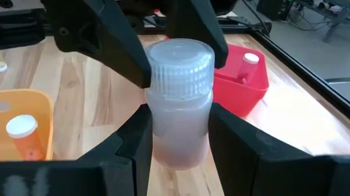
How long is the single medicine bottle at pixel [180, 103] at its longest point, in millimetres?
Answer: 64 mm.
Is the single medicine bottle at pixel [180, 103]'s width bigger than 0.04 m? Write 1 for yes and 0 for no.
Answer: 0
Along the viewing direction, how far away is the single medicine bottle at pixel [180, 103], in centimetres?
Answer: 8.8 cm.
